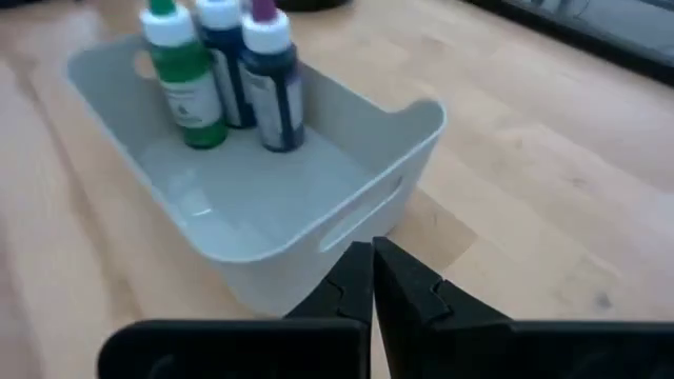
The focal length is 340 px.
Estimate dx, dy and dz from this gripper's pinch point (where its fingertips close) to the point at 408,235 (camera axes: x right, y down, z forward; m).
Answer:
(0.035, 0.010, 0.114)

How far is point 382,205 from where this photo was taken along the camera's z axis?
0.18 m

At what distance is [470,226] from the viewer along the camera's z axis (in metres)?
0.23

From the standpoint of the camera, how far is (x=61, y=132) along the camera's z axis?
0.27 meters

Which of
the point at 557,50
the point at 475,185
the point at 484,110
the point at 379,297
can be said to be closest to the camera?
the point at 379,297

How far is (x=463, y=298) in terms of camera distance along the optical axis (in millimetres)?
67

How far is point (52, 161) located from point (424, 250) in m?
0.27

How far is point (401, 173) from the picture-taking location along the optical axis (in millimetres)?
168

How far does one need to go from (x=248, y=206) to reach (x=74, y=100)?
20.2cm

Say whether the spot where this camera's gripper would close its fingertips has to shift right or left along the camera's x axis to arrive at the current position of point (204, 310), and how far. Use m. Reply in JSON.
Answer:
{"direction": "left", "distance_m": 0.084}

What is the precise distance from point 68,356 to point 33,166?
0.15m

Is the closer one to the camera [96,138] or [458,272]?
[458,272]

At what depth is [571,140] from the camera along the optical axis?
295 millimetres

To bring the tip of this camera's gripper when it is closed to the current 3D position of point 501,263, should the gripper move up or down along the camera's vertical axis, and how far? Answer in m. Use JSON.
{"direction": "down", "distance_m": 0.027}

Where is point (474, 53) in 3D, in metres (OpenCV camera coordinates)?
(0.152, -0.155, 0.382)

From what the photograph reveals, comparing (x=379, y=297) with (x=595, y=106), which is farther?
(x=595, y=106)

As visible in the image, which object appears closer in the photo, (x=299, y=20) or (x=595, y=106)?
(x=595, y=106)

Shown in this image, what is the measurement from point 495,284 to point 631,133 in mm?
225

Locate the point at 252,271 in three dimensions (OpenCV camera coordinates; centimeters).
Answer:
(-3.4, 3.1, 13.4)

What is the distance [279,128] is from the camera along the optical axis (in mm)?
243

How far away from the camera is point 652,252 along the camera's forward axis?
22.5 cm

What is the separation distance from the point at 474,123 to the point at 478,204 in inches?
3.67

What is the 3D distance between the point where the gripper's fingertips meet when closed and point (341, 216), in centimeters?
3.7

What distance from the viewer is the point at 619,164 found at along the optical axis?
0.28 meters

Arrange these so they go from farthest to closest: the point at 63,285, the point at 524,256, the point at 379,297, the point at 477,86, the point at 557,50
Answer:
the point at 557,50
the point at 477,86
the point at 524,256
the point at 63,285
the point at 379,297

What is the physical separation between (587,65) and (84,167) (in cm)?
49.5

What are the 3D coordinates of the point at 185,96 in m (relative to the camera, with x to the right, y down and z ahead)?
(-0.100, -0.062, 0.224)
